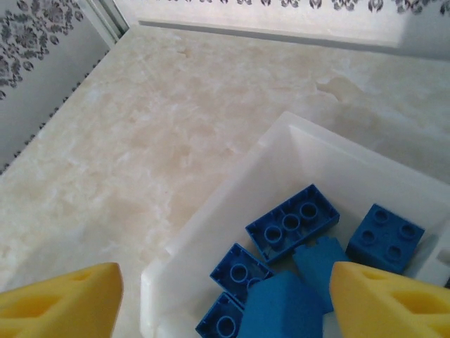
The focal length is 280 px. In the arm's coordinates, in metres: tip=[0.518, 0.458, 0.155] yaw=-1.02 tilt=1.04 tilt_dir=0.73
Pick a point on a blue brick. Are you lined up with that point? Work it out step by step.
Blue brick: at (283, 308)
Going straight down, the gripper lands at: (265, 302)
Offset right in the picture: about 0.010 m
Offset up in the picture: about -0.004 m
Picture right, in the arm's axes = (cos(yaw), sin(yaw)) = (cos(-1.02), sin(-1.02)) = (0.523, -0.852)
Picture up, in the arm's axes = (-sin(yaw), cos(yaw)) = (0.852, 0.523)
Move = offset right * picture right + offset up * picture up = 0.010 * (0.523, -0.852) + (-0.004) * (0.852, 0.523) = (0.002, -0.011) m
Target = tip + move = (0.518, 0.458) + (0.002, -0.011) = (0.520, 0.447) m
Distance to move = sqrt(0.002^2 + (-0.011)^2) = 0.011 m
Lined up (within 0.02 m)? 0.011 < 0.02, so yes
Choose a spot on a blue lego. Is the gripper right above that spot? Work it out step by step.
Blue lego: at (306, 214)
Going straight down, the gripper lands at: (265, 302)
Offset right in the picture: about 0.030 m
Offset up in the picture: about 0.065 m
Picture right, in the arm's axes = (cos(yaw), sin(yaw)) = (cos(-1.02), sin(-1.02)) = (0.523, -0.852)
Picture up, in the arm's axes = (-sin(yaw), cos(yaw)) = (0.852, 0.523)
Move = offset right * picture right + offset up * picture up = 0.030 * (0.523, -0.852) + 0.065 * (0.852, 0.523) = (0.071, 0.008) m
Target = tip + move = (0.518, 0.458) + (0.071, 0.008) = (0.589, 0.466) m
Distance to move = sqrt(0.071^2 + 0.008^2) = 0.071 m
Lined up (within 0.02 m)? 0.071 >= 0.02, so no
